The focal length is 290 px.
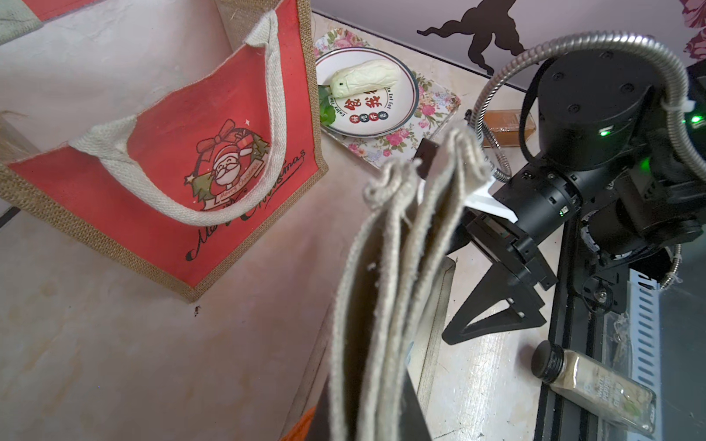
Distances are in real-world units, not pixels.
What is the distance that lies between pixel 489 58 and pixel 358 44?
0.915 ft

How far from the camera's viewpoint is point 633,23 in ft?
1.541

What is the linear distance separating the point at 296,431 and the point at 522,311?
181 millimetres

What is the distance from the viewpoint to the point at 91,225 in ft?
0.716

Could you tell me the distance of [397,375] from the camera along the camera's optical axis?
6.2cm

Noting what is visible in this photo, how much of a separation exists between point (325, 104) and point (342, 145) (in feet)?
0.244

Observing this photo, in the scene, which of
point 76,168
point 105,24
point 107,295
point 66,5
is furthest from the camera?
point 107,295

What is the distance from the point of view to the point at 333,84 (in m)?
0.487

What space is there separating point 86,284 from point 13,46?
9.77 inches

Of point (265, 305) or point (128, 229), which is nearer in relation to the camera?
point (128, 229)

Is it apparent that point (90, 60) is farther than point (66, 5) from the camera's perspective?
Yes

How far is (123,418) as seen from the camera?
0.319 metres

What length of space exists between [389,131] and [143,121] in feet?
1.166

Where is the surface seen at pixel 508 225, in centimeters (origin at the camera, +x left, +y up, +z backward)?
(-12.7, -0.4, -23.5)

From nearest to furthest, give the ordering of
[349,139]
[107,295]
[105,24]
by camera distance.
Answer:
1. [105,24]
2. [107,295]
3. [349,139]

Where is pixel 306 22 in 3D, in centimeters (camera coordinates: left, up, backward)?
(4.4, 17.7, -27.9)

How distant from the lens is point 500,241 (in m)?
0.231

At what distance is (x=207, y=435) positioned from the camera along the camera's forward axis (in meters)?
0.315

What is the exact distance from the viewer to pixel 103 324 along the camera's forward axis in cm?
35.7

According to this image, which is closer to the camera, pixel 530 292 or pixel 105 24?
pixel 530 292

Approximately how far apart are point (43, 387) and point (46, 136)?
25.0cm

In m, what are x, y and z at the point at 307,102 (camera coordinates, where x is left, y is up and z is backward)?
(0.053, 0.132, -0.349)

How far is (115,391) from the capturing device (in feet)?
1.078
